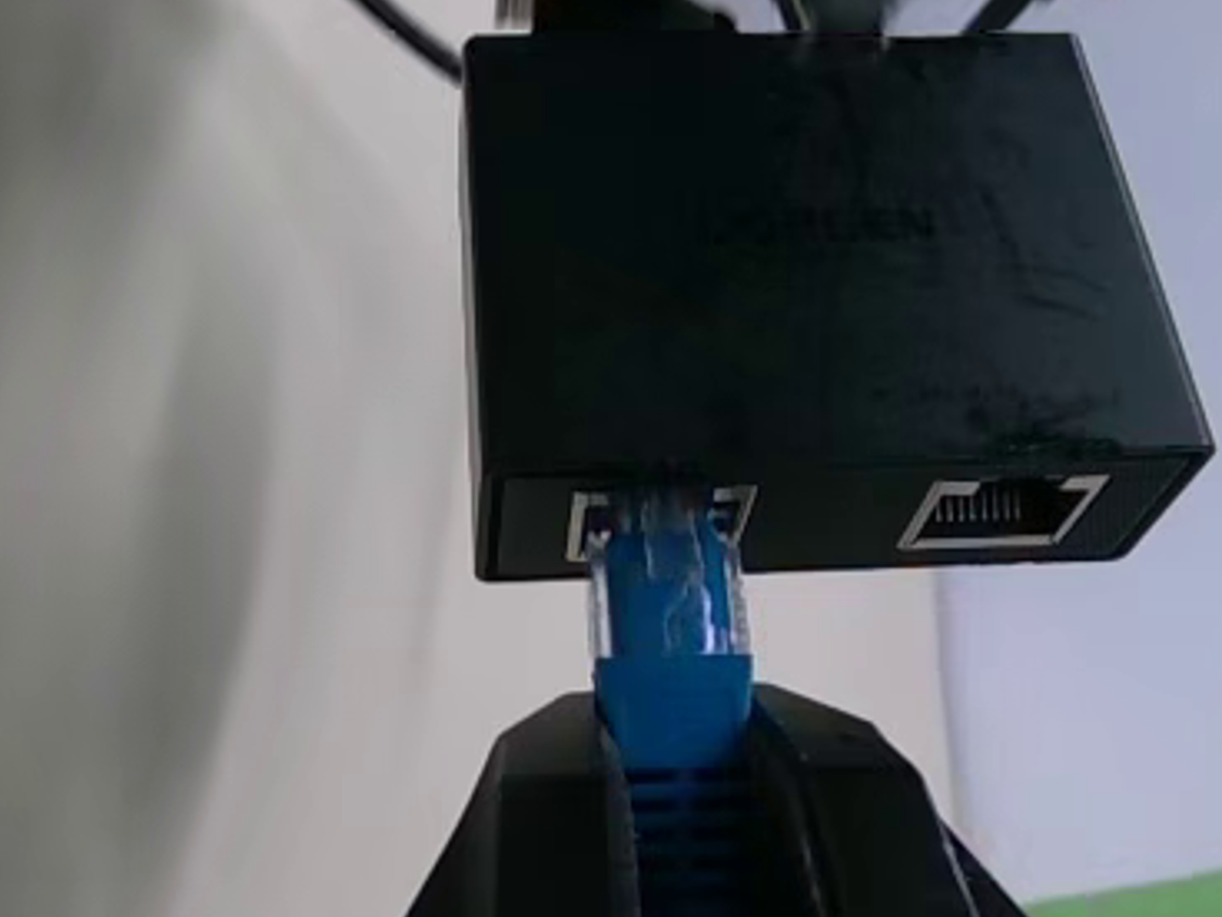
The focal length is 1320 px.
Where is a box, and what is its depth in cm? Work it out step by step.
Pixel: (821, 254)
Endpoints: (472, 311), (1163, 294)
Apparent size = √((1163 - 472)² + (311 - 294)²) = 691 px
Physical size ≈ 6.0 cm
Distance = focal length × physical size / apparent size = 1320 × 6.0 / 691 = 11.5 cm
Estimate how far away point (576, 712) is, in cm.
9.4
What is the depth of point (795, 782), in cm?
8.0
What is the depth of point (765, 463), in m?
0.105
